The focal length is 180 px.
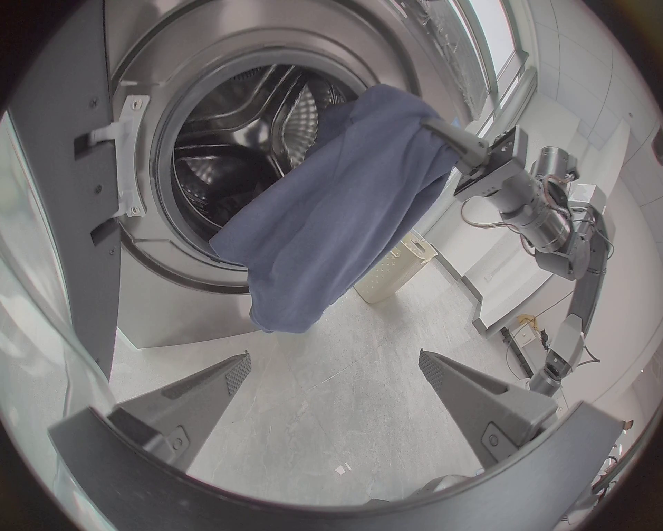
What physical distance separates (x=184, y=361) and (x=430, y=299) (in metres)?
1.486

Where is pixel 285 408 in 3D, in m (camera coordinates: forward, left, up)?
(0.399, 0.125, -0.389)

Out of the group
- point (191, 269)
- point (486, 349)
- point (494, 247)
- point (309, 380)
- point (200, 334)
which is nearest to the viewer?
point (191, 269)

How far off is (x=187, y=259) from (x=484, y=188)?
0.385 metres

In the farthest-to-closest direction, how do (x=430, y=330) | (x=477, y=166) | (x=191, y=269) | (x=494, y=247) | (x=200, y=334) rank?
(x=494, y=247) > (x=430, y=330) > (x=200, y=334) > (x=191, y=269) > (x=477, y=166)

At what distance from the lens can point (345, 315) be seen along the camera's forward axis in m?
0.760

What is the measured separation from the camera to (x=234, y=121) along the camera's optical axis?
1.010 feet

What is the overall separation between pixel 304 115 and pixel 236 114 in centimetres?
18.0

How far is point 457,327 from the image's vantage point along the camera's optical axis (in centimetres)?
121.4

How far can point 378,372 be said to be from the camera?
0.623 meters

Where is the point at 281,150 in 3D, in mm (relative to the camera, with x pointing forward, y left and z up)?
(437, 137, 316)

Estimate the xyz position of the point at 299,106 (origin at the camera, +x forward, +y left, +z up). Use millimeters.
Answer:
(366, 81, 408)

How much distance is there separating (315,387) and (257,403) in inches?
7.05

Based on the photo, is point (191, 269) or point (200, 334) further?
point (200, 334)

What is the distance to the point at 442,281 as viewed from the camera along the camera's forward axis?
1744mm

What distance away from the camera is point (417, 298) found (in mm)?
1192

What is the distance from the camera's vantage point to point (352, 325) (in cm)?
73.6

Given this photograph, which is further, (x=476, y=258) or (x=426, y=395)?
(x=476, y=258)

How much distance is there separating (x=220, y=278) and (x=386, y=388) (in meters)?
0.671

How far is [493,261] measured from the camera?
1.828 m

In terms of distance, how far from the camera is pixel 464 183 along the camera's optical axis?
0.487 feet

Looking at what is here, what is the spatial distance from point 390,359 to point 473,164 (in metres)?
0.763

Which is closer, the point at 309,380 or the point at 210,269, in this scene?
the point at 210,269
